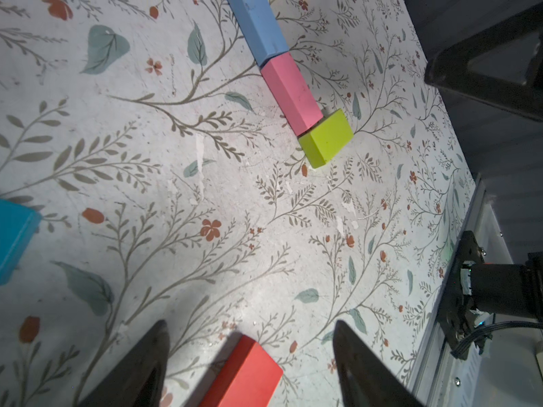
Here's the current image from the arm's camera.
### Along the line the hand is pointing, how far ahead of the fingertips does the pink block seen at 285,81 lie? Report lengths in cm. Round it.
15 cm

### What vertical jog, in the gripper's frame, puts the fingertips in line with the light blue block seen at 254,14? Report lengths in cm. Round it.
Up: 13 cm

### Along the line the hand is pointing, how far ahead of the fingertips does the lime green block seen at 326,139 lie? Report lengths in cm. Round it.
14 cm

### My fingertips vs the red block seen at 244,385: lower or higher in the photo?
Higher

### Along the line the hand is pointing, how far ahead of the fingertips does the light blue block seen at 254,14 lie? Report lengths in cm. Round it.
16 cm

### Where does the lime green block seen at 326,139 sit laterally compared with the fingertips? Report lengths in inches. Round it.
Right: 3 in

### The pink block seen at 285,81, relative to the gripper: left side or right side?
Right

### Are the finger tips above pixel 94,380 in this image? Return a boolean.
True

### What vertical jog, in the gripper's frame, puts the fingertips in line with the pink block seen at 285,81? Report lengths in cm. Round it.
Up: 9 cm

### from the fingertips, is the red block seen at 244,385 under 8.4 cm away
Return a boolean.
True

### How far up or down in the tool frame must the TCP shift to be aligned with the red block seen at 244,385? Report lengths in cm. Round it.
Down: 5 cm

